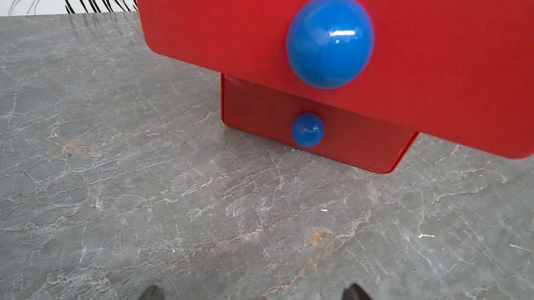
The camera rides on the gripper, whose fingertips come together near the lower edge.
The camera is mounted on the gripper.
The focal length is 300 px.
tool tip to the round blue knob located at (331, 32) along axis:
37 mm.
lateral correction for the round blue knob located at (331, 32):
26 mm right.
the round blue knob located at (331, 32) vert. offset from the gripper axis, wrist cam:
71 mm up.
